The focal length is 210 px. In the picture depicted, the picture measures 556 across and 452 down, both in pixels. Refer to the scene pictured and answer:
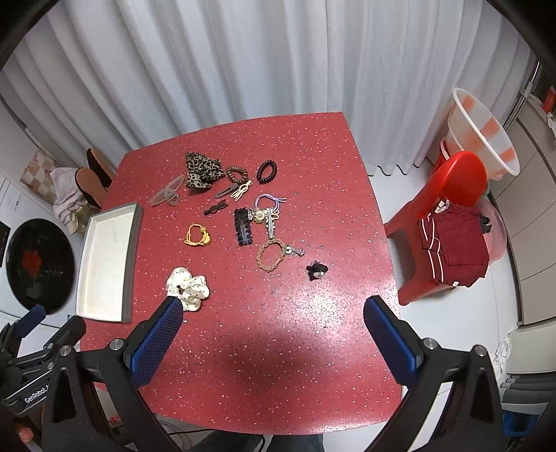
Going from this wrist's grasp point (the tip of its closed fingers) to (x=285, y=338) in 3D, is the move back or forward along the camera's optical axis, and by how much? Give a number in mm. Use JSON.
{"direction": "forward", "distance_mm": 197}

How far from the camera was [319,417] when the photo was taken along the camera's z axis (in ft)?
0.857

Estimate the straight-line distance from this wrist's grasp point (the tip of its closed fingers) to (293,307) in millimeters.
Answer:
234

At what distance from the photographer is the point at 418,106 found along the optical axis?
1.977 feet

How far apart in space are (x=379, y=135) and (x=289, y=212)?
2.371 ft

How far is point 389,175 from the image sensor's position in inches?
42.91

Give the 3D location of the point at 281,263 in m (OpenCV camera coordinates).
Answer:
(0.017, 0.045, 0.379)

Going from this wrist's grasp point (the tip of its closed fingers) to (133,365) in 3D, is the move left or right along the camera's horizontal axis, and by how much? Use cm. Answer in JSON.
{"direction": "left", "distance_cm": 5.3}

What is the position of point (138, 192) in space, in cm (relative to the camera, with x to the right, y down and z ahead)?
(-37.6, -12.9, 50.9)

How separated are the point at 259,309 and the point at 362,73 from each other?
0.774 metres

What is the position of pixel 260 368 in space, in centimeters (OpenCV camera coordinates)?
(-1.9, 21.7, 31.0)

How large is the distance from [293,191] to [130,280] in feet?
1.331

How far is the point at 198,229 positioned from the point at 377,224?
1.193 ft

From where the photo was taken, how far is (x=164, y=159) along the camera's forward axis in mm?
545

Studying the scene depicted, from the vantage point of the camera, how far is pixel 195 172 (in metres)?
0.457

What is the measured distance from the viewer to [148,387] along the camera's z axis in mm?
304

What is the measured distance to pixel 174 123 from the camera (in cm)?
79.3

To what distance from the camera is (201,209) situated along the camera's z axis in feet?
1.473

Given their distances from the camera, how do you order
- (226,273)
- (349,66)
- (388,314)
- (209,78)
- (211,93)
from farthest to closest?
(211,93)
(209,78)
(349,66)
(226,273)
(388,314)

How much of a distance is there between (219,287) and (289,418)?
27.2 centimetres

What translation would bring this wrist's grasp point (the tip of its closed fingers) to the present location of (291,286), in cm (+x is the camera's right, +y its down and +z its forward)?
(3.2, 4.7, 23.1)

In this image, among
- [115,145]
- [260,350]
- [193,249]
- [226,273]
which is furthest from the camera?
[115,145]

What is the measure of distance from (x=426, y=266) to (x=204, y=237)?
2.305 feet

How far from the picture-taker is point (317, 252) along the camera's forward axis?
0.379 m

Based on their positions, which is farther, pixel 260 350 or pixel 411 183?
pixel 411 183

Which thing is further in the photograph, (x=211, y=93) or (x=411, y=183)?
(x=411, y=183)
